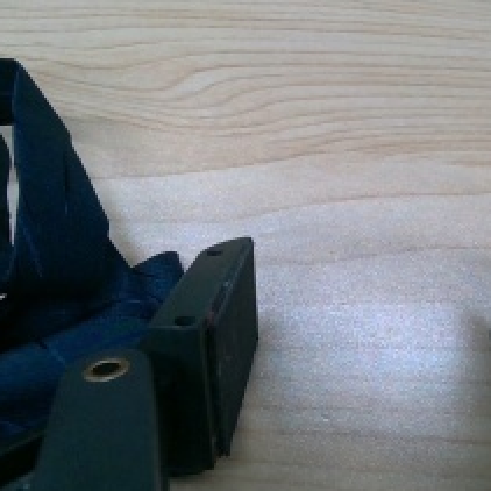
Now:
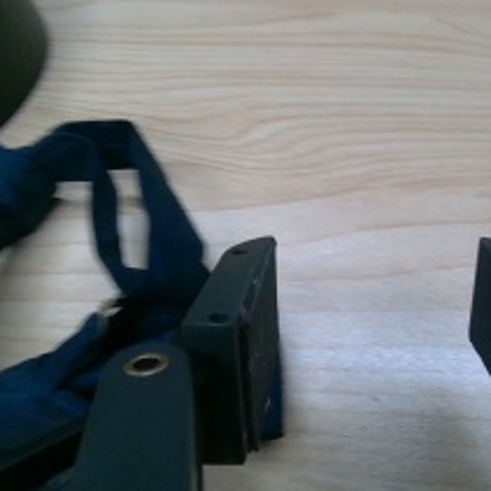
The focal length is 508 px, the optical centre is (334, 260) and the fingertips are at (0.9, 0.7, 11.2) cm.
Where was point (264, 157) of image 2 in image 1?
[198, 113]
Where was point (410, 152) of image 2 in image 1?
[374, 109]
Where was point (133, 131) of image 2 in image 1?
[24, 75]
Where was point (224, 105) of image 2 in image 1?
[152, 50]
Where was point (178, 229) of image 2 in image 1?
[84, 202]
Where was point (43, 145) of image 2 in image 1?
out of view
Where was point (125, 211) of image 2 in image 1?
[14, 179]
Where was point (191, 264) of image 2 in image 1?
[97, 245]
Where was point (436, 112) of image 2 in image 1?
[405, 63]
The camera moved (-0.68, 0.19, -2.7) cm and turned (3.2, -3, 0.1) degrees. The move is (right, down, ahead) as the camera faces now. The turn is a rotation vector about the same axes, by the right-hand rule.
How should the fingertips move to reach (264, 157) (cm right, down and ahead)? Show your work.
Same point in image 1: (198, 113)
Lens distortion: small
Corrected for the turn = (198, 113) rotated by (-3.2, 3, -0.1) degrees = (228, 145)
Shift in x = 228 - 264 = -36 px
Pixels from centre = 228 - 334 = -106 px
Depth = (focal length * move right - pixels from centre * move ahead) / shift = (508 * (-0.68) - (-106) * (-2.7)) / (-36) = (-345.44 - 286.2) / (-36) = -631.64 / (-36) = 17.5 cm
Right of the camera = (x - centre x) * depth / focal length = (264 - 334) * 17.5 / 508 = -2.4 cm
Down from the camera = (y - centre y) * depth / focal length = (157 - 260) * 17.5 / 508 = -3.5 cm
From the fingertips = (right, down, depth) - fingertips = (-2.4, -3.5, 17.5) - (0.9, 0.7, 11.2) = (-3.3, -4.2, 6.3) cm
Would the fingertips close on that exact spot? no
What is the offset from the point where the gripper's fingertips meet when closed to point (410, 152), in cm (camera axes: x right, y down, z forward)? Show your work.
Same point in image 1: (374, 109)
Lens distortion: small
Corrected for the turn = (374, 109) rotated by (-3.2, 3, -0.1) degrees = (400, 139)
Shift in y = 139 - 152 = -13 px
Pixels from centre = 139 - 260 = -121 px
Depth = (focal length * move down - pixels from centre * move ahead) / shift = (508 * 0.19 - (-121) * (-2.7)) / (-13) = (96.52 - 326.7) / (-13) = -230.18 / (-13) = 17.7 cm
Right of the camera = (x - centre x) * depth / focal length = (410 - 334) * 17.7 / 508 = 2.6 cm
Down from the camera = (y - centre y) * depth / focal length = (152 - 260) * 17.7 / 508 = -3.8 cm
From the fingertips = (right, down, depth) - fingertips = (2.6, -3.8, 17.7) - (0.9, 0.7, 11.2) = (1.7, -4.5, 6.5) cm
Would the fingertips close on that exact spot? no
